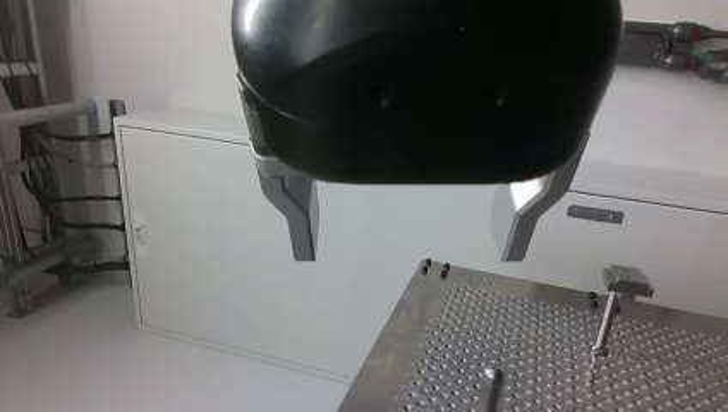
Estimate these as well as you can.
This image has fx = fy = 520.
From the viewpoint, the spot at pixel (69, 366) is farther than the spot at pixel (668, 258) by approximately 0.38 m.
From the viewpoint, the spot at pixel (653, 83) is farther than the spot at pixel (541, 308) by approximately 0.55 m.
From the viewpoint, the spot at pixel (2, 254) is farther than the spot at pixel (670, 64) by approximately 0.53 m.
